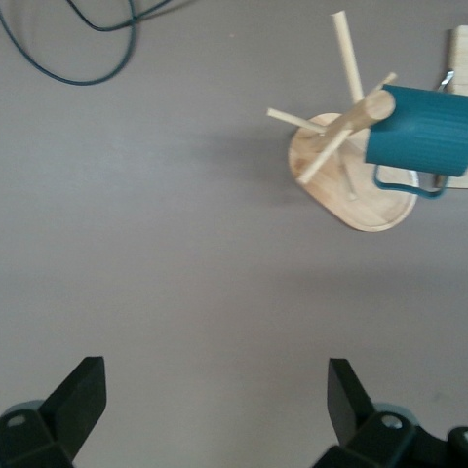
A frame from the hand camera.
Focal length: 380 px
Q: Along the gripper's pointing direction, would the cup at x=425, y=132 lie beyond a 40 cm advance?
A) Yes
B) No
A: B)
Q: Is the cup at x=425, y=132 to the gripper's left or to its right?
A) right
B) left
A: A)
